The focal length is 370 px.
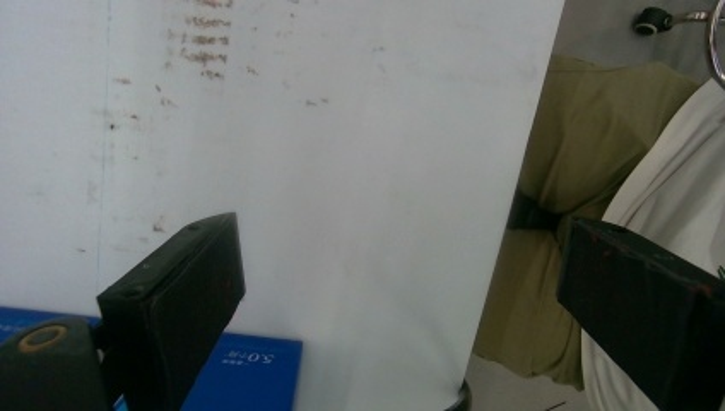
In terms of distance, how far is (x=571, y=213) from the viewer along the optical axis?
43.7 centimetres

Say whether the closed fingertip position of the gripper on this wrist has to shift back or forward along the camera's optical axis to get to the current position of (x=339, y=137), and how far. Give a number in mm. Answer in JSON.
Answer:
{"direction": "forward", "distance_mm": 151}

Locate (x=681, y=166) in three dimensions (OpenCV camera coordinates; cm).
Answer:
(29.3, -3.6, 33.9)

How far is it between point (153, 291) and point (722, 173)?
429 mm

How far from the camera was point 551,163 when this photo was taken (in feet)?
1.355

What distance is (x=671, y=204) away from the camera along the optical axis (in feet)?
1.069

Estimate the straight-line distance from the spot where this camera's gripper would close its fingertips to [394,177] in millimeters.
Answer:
163

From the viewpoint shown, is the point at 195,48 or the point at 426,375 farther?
the point at 426,375

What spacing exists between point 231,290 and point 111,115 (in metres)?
0.227

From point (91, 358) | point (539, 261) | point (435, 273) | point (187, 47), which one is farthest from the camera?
point (539, 261)

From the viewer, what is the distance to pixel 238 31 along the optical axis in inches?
9.68

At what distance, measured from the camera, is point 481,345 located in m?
0.451

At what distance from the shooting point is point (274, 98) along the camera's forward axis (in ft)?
0.840

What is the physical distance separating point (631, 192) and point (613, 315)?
35.5cm

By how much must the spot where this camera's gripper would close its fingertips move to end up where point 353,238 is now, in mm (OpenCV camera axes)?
(-17, 17, 167)

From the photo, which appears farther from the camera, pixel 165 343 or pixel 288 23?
pixel 288 23

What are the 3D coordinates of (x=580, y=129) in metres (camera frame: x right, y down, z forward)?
(0.226, -0.080, 0.383)

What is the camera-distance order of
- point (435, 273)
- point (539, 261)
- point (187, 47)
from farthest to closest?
point (539, 261) → point (435, 273) → point (187, 47)

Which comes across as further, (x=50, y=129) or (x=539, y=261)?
(x=539, y=261)

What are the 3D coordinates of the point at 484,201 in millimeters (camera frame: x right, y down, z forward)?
(93, -4, 282)

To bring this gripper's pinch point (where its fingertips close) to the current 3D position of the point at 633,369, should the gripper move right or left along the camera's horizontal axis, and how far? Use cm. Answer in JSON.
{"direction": "right", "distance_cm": 4.4}

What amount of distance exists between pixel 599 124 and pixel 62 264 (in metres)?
0.489

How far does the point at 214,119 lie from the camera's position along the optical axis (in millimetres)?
256

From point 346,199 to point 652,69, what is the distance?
1.152 feet

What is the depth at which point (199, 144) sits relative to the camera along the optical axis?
25.9 cm

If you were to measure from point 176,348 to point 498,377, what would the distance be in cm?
118.2

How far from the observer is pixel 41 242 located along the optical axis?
0.869ft
